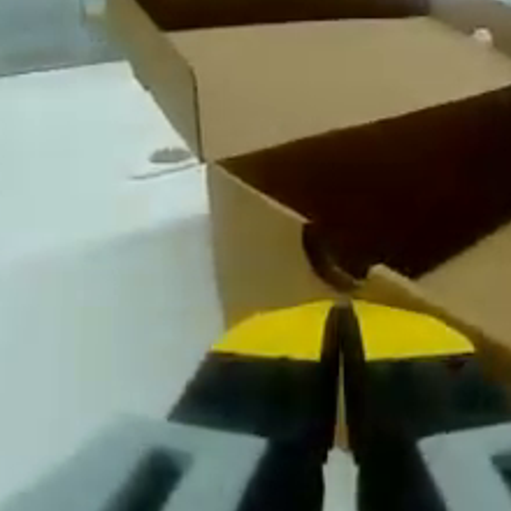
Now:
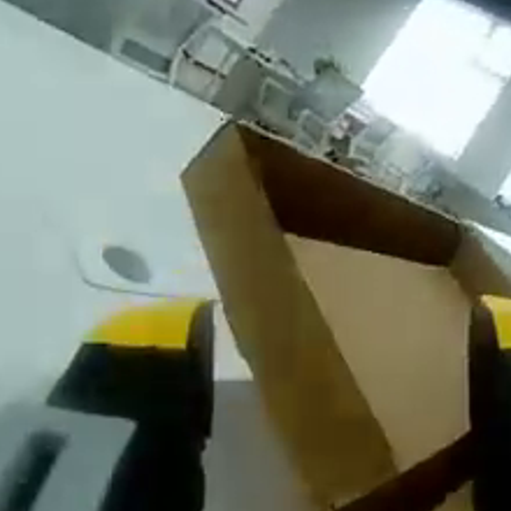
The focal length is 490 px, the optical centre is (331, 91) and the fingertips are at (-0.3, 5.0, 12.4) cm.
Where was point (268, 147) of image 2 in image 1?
out of view
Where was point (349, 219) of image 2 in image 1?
[278, 6]
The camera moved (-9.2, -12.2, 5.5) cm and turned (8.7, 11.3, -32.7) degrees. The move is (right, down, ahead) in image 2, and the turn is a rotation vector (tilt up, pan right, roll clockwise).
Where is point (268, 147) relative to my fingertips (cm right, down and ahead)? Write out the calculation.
In image 1: out of view, so can't triangulate
Estimated depth ≈ 20.8 cm
Right of the camera = (x - centre x) × depth / focal length = (268 - 331) × 20.8 / 490 = -2.7 cm
Down from the camera = (y - centre y) × depth / focal length = (147 - 91) × 20.8 / 490 = 2.4 cm
Offset = (right, down, depth) - fingertips = (-2.7, 2.4, 20.8) - (-0.3, 5.0, 12.4) = (-2.4, -2.6, 8.4) cm
If I closed now, would that point be between the fingertips? no
